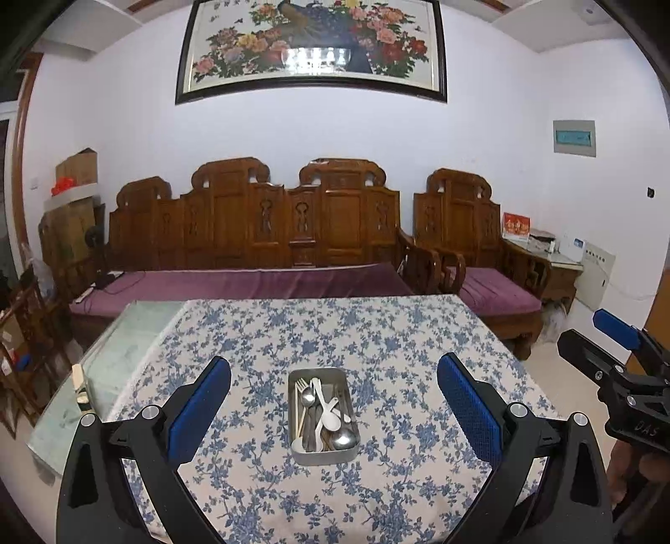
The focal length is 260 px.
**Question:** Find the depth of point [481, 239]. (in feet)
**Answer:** 5.2

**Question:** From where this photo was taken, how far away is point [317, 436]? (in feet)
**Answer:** 1.4

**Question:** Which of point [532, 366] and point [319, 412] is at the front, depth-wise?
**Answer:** point [319, 412]

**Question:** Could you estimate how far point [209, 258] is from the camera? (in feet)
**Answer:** 4.9

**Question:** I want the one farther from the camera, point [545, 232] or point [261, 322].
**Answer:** point [545, 232]

